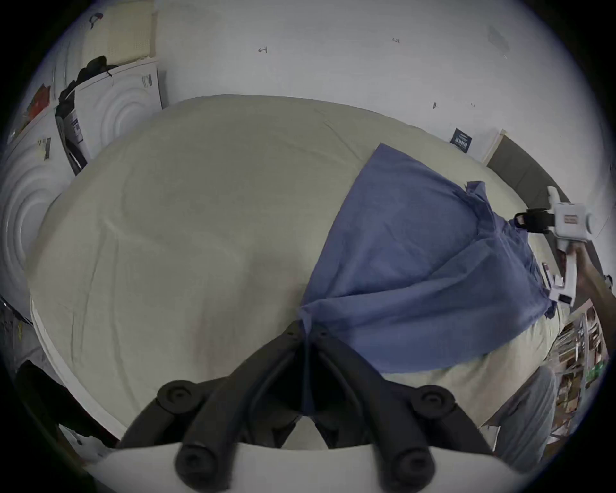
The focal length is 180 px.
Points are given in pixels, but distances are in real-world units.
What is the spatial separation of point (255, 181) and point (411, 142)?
1.812 feet

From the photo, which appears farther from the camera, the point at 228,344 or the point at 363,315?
the point at 363,315

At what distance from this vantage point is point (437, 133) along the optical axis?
796 mm

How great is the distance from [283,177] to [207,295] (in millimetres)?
172

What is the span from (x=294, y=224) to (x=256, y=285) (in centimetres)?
7.4

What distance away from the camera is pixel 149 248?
145 mm

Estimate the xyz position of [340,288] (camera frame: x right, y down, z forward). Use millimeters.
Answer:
(28, 35, 153)

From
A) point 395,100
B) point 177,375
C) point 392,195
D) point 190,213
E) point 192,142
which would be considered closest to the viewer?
point 177,375

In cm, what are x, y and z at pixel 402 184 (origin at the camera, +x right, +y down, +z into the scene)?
(15.0, -10.1, 25.6)

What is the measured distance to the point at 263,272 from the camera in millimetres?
152

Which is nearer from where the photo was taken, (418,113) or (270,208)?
(270,208)

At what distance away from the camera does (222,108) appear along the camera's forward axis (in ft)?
1.523

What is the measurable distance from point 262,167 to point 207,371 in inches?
9.73

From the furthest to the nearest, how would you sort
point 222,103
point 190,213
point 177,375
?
1. point 222,103
2. point 190,213
3. point 177,375

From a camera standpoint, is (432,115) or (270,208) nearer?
(270,208)

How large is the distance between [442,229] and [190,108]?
91.3cm

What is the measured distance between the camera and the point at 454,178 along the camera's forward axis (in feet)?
1.204

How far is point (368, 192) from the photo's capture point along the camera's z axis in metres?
0.232

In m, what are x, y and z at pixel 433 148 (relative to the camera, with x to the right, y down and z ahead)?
(0.481, -0.381, 0.522)

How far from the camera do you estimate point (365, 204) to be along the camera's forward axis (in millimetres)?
216

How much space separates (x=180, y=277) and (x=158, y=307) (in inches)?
1.36

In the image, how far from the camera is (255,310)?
0.133 m

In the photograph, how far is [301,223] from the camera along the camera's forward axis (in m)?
0.188
